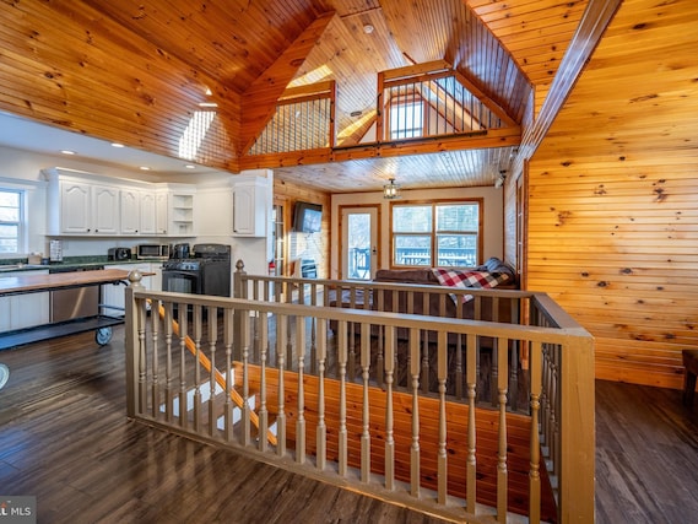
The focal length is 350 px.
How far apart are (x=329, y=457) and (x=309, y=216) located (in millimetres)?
5214

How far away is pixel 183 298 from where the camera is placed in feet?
6.64

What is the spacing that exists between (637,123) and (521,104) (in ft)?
5.71

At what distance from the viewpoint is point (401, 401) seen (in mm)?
2687

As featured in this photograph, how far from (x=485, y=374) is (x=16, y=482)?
129 inches

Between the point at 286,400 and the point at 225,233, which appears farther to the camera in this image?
the point at 225,233

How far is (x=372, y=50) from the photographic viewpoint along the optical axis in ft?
18.0

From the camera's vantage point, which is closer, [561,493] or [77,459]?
[561,493]

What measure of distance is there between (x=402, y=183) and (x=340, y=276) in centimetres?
280

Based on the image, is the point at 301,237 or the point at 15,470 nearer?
the point at 15,470

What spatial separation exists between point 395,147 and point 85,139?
3543 mm

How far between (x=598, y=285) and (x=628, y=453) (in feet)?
4.96

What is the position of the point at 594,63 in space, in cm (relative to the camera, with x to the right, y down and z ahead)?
(112, -91, 160)

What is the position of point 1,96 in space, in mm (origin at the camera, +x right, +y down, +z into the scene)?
(-2890, -1378, 2839)

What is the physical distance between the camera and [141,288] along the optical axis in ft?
7.15

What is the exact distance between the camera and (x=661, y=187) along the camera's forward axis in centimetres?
293

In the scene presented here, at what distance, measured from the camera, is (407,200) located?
7977mm

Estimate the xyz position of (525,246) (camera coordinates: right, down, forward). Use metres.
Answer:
(1.69, -0.15, 3.36)

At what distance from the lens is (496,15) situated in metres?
2.97

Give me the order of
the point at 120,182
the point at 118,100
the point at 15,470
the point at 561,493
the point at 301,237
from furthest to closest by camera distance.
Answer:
the point at 301,237 → the point at 120,182 → the point at 118,100 → the point at 15,470 → the point at 561,493

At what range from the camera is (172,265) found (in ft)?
16.8

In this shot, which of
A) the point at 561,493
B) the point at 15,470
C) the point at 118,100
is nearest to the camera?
the point at 561,493

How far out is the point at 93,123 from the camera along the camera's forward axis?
11.5 feet
